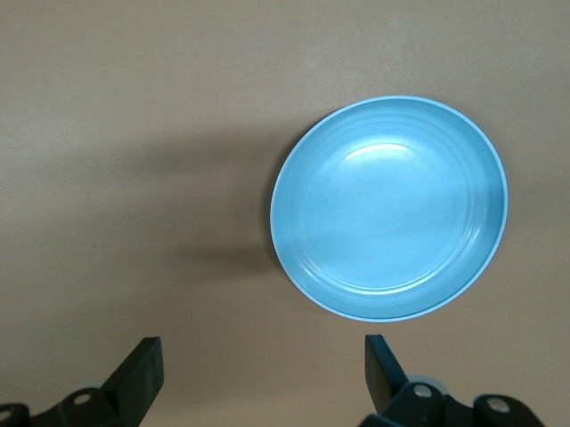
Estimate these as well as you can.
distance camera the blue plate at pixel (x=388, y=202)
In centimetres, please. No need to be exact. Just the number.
30
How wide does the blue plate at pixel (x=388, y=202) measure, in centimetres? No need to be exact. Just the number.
19
